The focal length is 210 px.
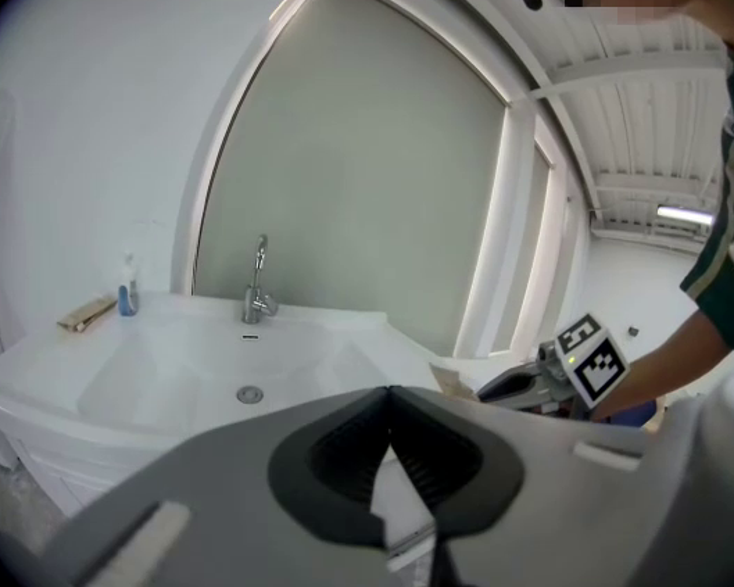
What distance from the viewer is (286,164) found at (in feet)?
2.225

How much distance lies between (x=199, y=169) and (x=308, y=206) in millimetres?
396

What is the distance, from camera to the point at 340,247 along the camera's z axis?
85.4 cm

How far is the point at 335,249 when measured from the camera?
0.846 metres

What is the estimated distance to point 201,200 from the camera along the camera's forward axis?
0.578 meters

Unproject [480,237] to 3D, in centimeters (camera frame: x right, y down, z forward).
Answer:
(75.9, -37.3, 126.0)

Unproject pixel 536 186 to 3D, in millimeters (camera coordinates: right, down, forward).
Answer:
(1575, -1006, 1480)

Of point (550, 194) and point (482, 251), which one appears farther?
point (550, 194)

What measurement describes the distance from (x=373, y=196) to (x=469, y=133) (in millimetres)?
831

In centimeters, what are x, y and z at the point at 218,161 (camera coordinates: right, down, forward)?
(-52.1, -45.1, 57.4)

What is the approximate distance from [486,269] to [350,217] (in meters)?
0.991

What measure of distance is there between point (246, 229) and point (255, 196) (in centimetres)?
12.4

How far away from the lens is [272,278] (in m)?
0.762

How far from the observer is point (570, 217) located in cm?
189.3

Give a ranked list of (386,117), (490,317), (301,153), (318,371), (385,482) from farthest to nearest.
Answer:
1. (490,317)
2. (386,117)
3. (301,153)
4. (318,371)
5. (385,482)

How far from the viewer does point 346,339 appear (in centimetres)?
68.3

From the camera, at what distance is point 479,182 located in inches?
44.85

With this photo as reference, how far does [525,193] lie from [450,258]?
0.806 m

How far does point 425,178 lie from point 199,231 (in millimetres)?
1009

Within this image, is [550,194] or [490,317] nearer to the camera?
[490,317]

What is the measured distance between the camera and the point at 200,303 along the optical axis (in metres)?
0.526

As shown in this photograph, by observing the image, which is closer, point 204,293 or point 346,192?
point 204,293

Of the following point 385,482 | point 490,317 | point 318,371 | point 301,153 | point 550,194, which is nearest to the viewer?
point 385,482
